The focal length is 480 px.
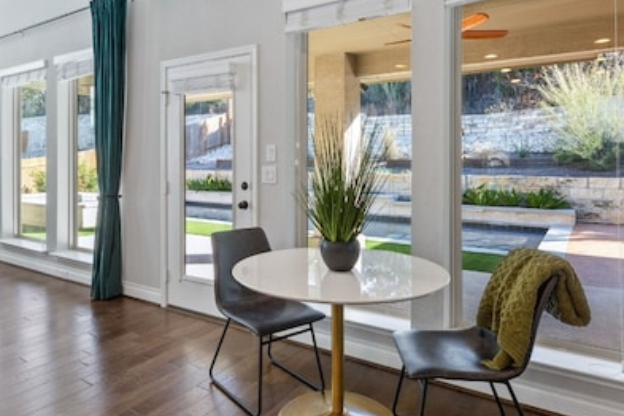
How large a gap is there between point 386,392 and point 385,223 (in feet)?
3.31

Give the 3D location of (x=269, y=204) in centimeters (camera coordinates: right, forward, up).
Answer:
(-32, 341, 4)

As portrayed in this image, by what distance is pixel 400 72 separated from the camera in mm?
2957

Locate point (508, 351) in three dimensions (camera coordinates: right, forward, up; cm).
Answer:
(73, 190, -53)

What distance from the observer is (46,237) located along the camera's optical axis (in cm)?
503

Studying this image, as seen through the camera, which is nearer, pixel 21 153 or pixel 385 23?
pixel 385 23

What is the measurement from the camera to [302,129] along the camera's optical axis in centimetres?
329

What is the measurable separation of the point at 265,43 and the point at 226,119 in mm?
681

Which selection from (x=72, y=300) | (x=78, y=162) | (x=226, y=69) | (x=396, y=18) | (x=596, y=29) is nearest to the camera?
(x=596, y=29)

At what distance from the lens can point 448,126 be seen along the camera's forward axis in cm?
270

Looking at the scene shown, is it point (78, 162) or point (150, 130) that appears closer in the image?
point (150, 130)

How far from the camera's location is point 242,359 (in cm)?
304

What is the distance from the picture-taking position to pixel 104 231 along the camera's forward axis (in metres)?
4.21

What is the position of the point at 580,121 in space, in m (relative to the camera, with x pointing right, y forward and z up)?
(1.36, 2.51, 0.45)

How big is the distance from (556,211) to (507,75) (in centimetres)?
78

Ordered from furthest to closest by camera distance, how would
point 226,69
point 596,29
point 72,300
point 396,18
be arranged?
point 72,300, point 226,69, point 396,18, point 596,29

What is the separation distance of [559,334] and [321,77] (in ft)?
6.87

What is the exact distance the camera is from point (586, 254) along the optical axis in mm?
2612

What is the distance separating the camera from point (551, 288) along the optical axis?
6.09 feet

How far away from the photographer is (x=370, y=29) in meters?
3.05

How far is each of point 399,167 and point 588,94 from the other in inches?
41.1

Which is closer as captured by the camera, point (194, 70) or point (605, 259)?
point (605, 259)

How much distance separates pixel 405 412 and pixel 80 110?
4320 millimetres
